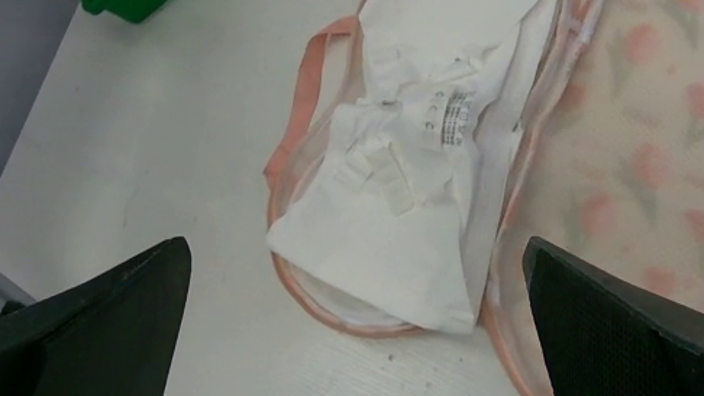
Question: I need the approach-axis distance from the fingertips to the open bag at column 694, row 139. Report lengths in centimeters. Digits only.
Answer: 14.7

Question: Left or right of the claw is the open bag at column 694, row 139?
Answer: right

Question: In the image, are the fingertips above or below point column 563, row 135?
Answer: below

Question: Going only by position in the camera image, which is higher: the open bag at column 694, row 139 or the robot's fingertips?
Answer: the open bag at column 694, row 139

